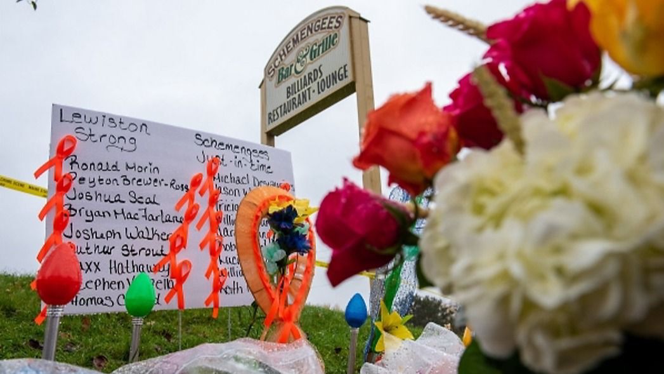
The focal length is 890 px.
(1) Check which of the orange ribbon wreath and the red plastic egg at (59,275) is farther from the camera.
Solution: the orange ribbon wreath
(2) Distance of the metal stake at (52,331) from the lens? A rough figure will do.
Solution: around 2.0 m
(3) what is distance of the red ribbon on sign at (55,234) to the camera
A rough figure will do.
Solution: around 2.9 m
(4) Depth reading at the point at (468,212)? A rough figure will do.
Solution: around 1.4 m
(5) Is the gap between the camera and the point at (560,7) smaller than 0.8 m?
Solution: no
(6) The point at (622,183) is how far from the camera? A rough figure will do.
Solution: around 1.3 m
